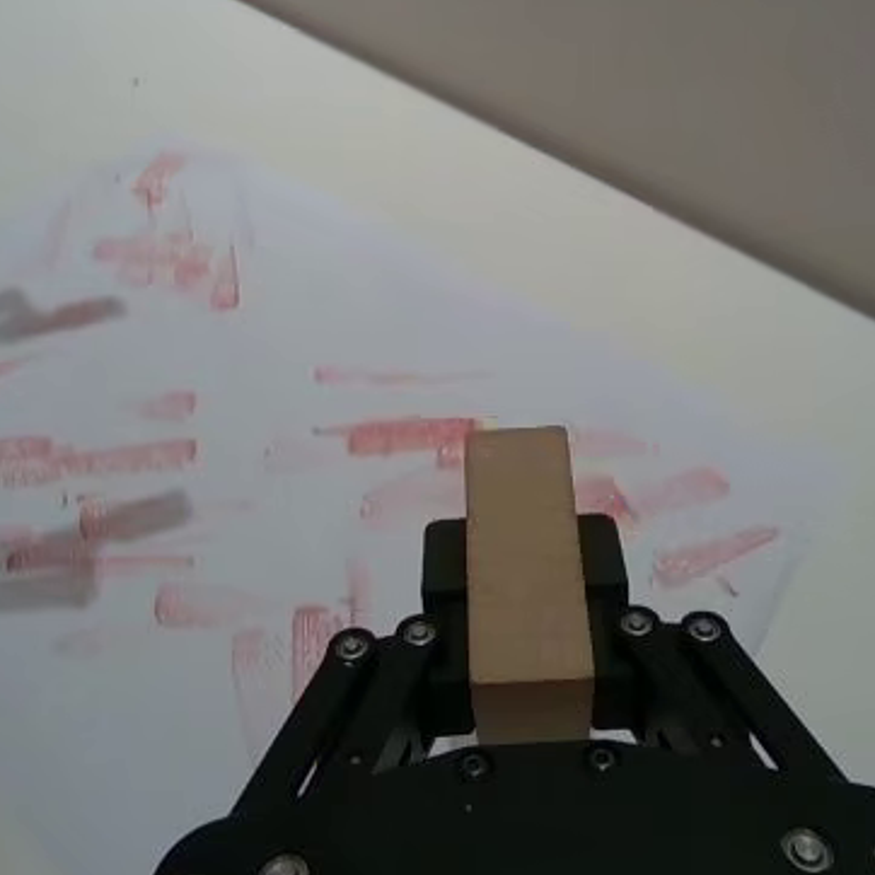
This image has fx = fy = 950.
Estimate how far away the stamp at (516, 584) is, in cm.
14.1
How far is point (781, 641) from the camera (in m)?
0.265
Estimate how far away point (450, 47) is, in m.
0.446
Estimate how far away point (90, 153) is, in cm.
36.4
